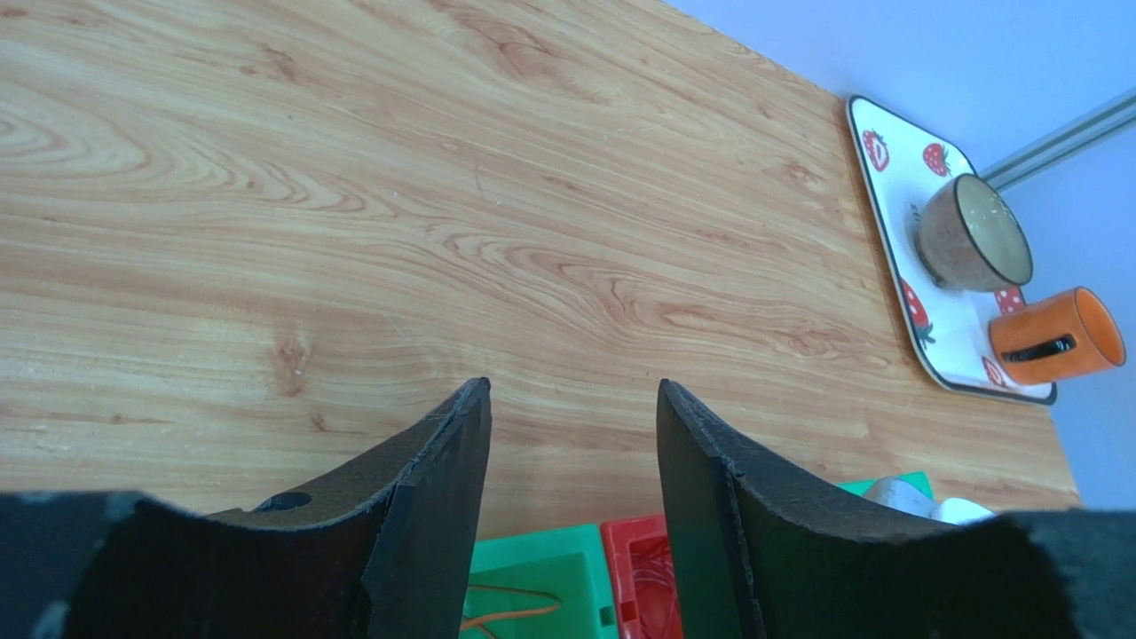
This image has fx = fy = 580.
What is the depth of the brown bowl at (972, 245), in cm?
58.5
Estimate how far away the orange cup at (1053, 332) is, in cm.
58.7
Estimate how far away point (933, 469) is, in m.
0.50
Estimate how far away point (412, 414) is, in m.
0.29
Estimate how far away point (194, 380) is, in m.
0.25
